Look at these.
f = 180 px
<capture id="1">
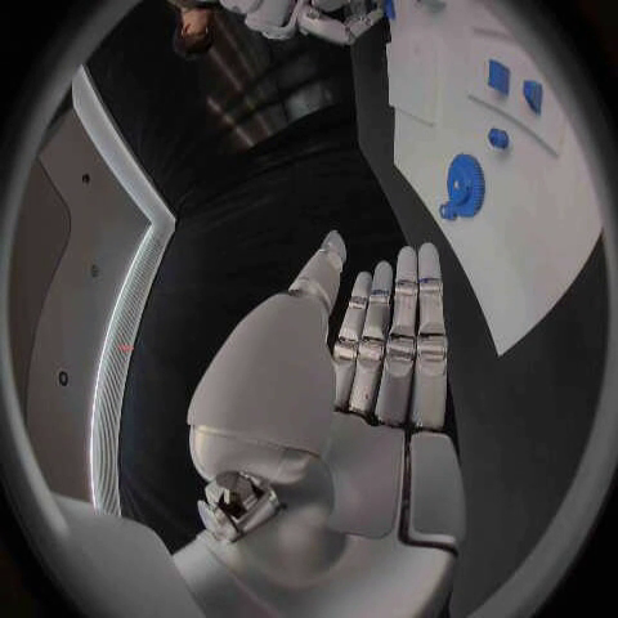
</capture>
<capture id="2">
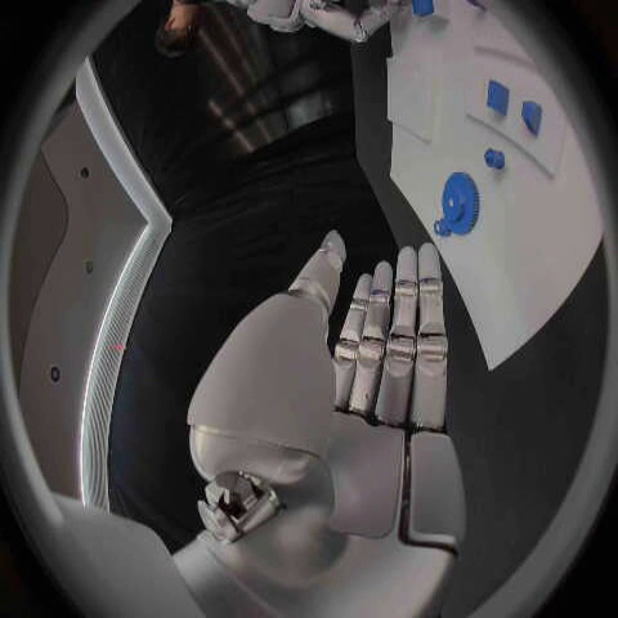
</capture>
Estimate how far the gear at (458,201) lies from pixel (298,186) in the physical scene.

~127 centimetres

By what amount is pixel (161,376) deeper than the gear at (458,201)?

~69 centimetres

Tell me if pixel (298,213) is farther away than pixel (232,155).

no

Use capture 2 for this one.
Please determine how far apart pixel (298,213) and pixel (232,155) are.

~94 centimetres

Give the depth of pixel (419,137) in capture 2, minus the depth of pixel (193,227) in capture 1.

-117 centimetres

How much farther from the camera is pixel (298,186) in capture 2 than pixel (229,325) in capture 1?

33 centimetres

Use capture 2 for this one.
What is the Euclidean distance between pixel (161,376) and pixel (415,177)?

~135 centimetres

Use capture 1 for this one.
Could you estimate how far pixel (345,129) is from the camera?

~117 centimetres

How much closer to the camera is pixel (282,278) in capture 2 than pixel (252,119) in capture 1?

14 centimetres

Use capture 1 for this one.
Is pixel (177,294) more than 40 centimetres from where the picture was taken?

yes

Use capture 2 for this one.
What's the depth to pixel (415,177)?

~23 centimetres

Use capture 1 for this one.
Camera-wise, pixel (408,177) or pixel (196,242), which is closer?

pixel (408,177)

